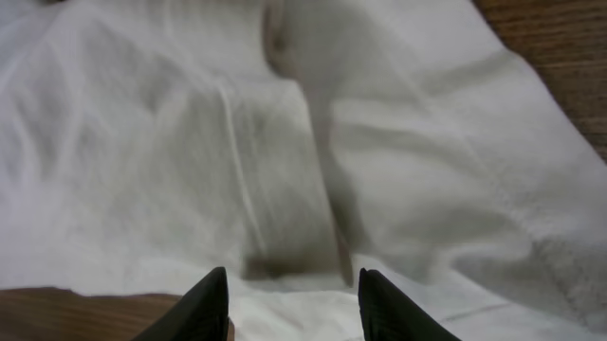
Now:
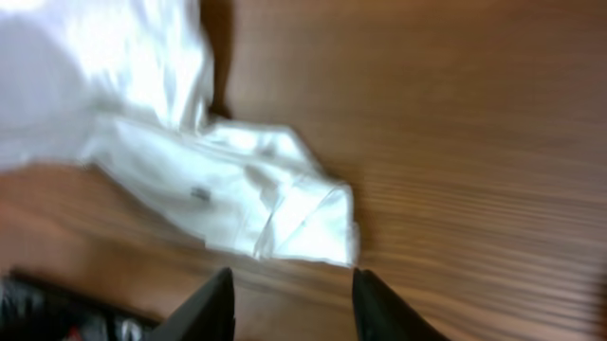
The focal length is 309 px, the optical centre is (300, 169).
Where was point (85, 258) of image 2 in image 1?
out of view
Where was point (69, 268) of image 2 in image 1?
out of view
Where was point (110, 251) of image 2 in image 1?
out of view
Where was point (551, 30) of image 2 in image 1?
out of view
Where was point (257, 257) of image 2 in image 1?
out of view
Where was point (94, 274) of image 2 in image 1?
out of view
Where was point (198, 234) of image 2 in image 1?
out of view
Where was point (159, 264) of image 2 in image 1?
out of view
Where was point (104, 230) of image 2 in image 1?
out of view
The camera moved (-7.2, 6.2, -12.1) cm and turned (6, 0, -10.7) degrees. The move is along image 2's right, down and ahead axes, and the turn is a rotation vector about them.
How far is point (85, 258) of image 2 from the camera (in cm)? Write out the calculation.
Same point in image 1: out of view, so can't triangulate
Depth by eye ≈ 41.4 cm
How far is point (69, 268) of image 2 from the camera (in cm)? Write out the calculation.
Same point in image 1: out of view, so can't triangulate
Depth by eye ≈ 43.2 cm
